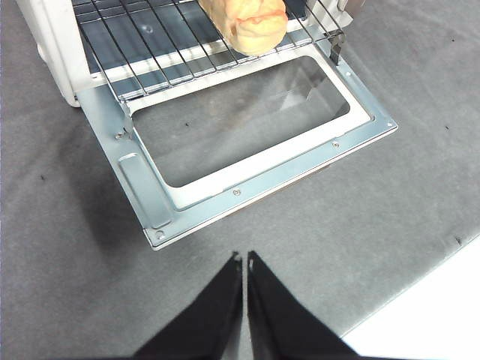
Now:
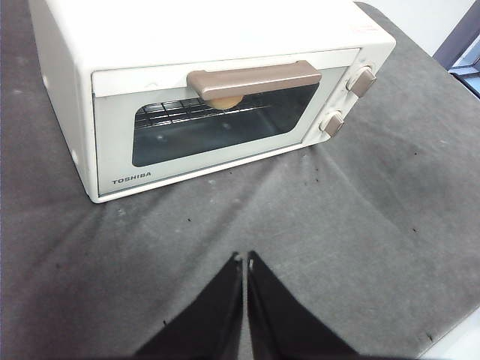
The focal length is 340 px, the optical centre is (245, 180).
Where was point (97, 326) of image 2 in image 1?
[92, 238]
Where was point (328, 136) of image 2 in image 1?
[349, 19]
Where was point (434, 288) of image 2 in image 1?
[466, 189]
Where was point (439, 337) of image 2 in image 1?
[468, 241]
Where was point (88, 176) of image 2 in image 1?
[56, 72]
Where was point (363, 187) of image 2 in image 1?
[389, 81]
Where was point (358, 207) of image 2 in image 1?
[382, 104]
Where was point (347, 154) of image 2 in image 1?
[372, 44]
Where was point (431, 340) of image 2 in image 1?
[459, 244]
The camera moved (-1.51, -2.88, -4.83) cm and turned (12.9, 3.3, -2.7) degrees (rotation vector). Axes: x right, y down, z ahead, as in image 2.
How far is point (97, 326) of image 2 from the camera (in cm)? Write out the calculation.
Same point in image 1: (92, 238)
Lens distortion: small
Without the rotation = (92, 238) rotated by (-12.9, -3.3, 2.7) degrees = (52, 316)
Parallax in x = 52 − 97 = -45 px
Pixels from centre = 52 − 245 = -193 px
Depth = (focal length × move right − pixels from centre × move ahead) ÷ parallax = (340 × (-1.51) − (-193) × (-4.83)) ÷ (-45) = (-513.4 − 932.19) ÷ (-45) = -1445.59 ÷ (-45) = 32.1 cm
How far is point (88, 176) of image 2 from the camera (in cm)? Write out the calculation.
Same point in image 1: (56, 72)
Lens distortion: small
Without the rotation = (56, 72) rotated by (-12.9, -3.3, 2.7) degrees = (43, 141)
Parallax in x = 43 − 88 = -45 px
Pixels from centre = 43 − 245 = -202 px
Depth = (focal length × move right − pixels from centre × move ahead) ÷ parallax = (340 × (-1.51) − (-202) × (-4.83)) ÷ (-45) = (-513.4 − 975.66) ÷ (-45) = -1489.06 ÷ (-45) = 33.1 cm
